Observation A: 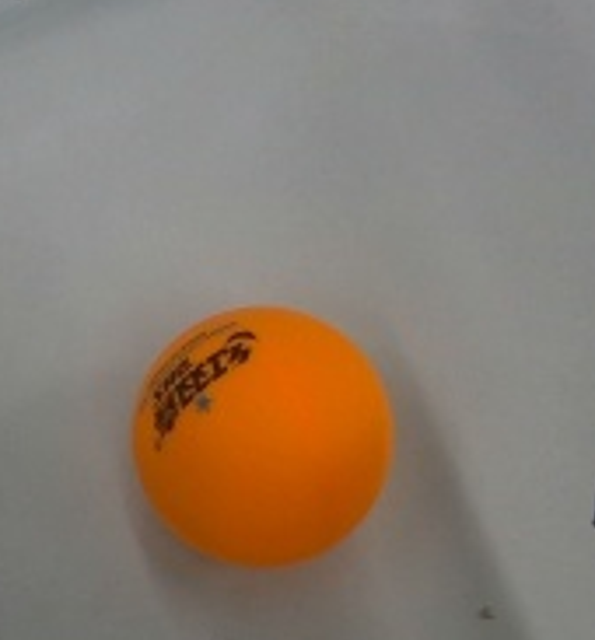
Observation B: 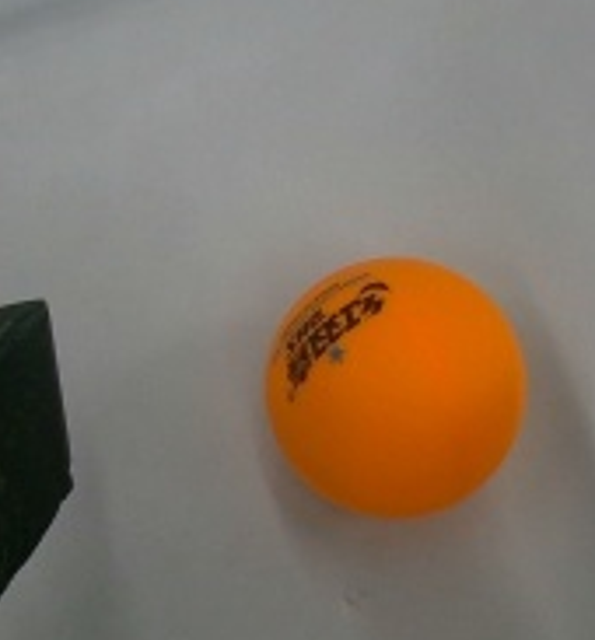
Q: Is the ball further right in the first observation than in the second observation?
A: No.
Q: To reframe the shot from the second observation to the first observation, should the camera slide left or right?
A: Right.
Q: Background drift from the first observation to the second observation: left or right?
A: Right.
